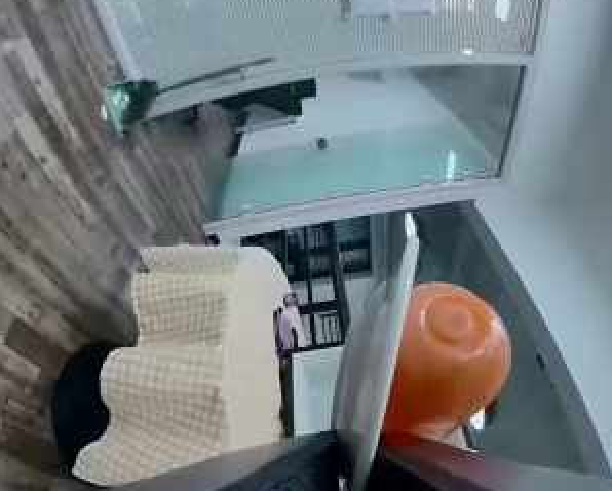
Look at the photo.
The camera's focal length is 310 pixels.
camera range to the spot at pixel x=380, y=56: 150 centimetres
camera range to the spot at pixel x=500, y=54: 143 centimetres
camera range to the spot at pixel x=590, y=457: 89 centimetres
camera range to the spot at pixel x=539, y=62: 139 centimetres
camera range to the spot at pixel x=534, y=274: 160 centimetres
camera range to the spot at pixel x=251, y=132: 319 centimetres
